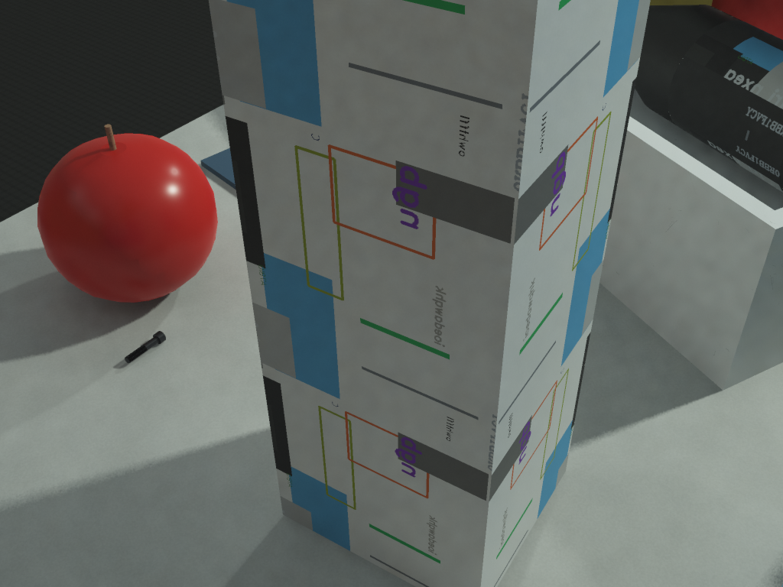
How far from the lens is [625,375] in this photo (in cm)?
34.5

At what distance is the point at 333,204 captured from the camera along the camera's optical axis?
0.20 metres

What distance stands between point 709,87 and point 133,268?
0.926 feet

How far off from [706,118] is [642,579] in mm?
249

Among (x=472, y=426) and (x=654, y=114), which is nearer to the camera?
(x=472, y=426)

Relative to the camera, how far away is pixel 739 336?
321 mm

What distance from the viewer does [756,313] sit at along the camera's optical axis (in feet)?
1.04

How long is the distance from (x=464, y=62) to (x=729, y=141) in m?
0.31

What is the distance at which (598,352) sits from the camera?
355 millimetres

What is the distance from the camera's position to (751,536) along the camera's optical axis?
28.9cm

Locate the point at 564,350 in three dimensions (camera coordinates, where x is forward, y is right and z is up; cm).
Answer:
(24.5, 4.8, -1.6)

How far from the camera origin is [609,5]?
0.18 metres

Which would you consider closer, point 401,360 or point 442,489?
point 401,360

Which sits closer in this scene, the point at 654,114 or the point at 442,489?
the point at 442,489

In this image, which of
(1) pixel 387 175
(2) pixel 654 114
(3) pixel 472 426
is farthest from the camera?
(2) pixel 654 114

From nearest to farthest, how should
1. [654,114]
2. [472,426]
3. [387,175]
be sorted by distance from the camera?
[387,175], [472,426], [654,114]

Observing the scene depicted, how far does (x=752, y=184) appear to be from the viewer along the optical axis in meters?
0.44

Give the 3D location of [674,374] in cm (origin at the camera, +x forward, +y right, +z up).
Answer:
(34.5, 10.9, -3.1)

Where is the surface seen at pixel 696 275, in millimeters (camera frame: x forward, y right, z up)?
(331, 113, 7)

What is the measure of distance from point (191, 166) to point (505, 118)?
0.23 metres

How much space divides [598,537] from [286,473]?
0.10 meters

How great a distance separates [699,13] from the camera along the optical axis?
1.490 feet

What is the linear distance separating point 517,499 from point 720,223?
0.13 meters
